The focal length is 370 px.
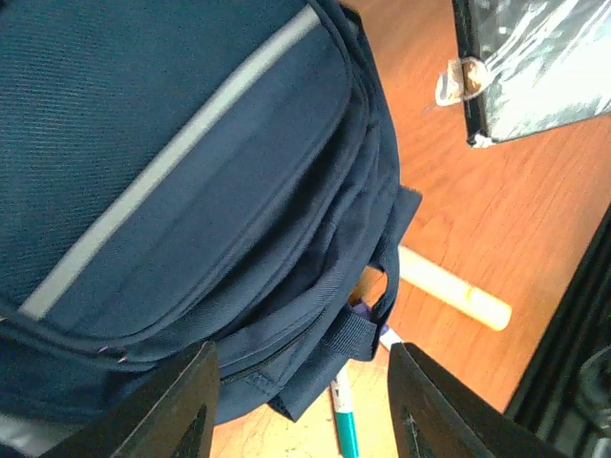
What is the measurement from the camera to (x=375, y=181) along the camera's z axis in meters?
0.238

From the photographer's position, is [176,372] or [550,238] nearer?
[176,372]

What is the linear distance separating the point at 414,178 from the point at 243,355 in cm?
22.3

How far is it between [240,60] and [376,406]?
247 mm

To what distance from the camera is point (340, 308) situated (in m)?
0.224

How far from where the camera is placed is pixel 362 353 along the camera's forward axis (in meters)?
0.229

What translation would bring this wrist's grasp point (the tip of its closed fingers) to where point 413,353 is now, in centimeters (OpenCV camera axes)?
(2.5, -0.6, -1.0)

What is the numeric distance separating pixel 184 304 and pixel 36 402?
8.1cm

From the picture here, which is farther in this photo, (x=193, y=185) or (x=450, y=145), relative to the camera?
(x=450, y=145)

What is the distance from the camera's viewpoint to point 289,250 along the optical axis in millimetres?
197

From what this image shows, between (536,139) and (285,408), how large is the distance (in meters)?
0.368

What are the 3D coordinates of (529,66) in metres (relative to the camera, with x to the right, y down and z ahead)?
(0.089, -0.065, 0.145)

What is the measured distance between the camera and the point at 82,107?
17.7 cm

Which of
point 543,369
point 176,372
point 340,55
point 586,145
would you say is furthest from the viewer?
point 586,145

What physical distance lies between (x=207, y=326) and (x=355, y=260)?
0.092 meters

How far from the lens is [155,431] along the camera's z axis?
0.065 m

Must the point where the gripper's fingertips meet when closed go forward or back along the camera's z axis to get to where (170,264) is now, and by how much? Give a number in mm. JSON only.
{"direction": "forward", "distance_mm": 85}

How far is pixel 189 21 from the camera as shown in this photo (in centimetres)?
20.0

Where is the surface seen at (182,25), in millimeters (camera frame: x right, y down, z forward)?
(-64, -110, 198)

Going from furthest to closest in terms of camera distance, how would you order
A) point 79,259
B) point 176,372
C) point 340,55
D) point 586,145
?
point 586,145, point 340,55, point 79,259, point 176,372

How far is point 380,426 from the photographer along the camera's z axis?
26.7 cm

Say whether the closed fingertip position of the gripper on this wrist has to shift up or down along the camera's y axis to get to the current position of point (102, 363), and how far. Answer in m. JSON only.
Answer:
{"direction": "down", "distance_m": 0.029}

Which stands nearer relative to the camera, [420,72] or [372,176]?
[372,176]

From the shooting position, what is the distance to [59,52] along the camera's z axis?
0.176m

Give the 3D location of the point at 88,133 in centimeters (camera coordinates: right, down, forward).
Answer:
(-10.2, -4.7, 17.6)

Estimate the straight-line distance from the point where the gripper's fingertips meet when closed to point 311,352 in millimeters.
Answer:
127

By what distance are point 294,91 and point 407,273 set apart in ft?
0.539
